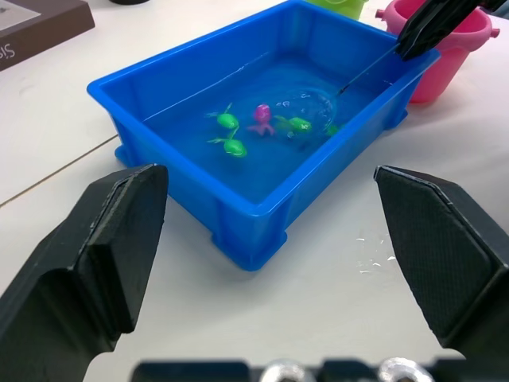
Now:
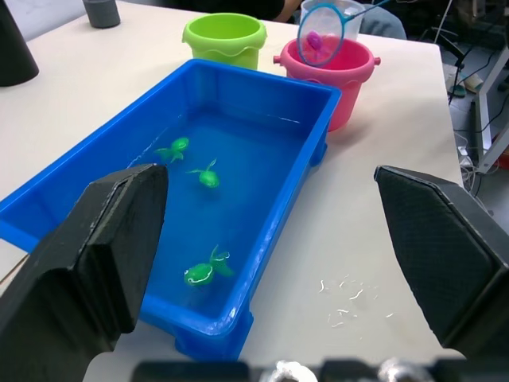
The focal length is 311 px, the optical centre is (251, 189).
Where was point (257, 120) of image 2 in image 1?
[342, 73]
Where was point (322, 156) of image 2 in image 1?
[399, 122]
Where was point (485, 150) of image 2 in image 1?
out of view
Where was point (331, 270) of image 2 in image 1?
[374, 225]
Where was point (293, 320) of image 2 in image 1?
[323, 256]
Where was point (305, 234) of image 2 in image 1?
[359, 187]
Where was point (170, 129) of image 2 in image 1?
[255, 63]
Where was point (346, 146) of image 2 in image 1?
[429, 118]
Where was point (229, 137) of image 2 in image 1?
[309, 83]
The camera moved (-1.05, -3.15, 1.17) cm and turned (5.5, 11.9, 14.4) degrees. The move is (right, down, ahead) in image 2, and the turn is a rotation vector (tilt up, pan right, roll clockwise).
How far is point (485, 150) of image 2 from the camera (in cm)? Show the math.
Same point in image 1: out of view, so can't triangulate
Depth ≈ 128.1 cm
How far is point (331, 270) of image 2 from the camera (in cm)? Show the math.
Same point in image 1: (374, 225)
Lens distortion: small
With the camera's turn undone = (374, 225) rotated by (-5.5, -11.9, -14.4) degrees = (314, 230)
Shift in y = 230 − 270 = -40 px
Pixels from centre = 230 − 189 = 41 px
Depth = (focal length × move down − pixels from centre × move ahead) / shift = (311 × (-3.15) − 41 × 1.17) / (-40) = (-979.65 − 47.97) / (-40) = -1027.62 / (-40) = 25.7 cm
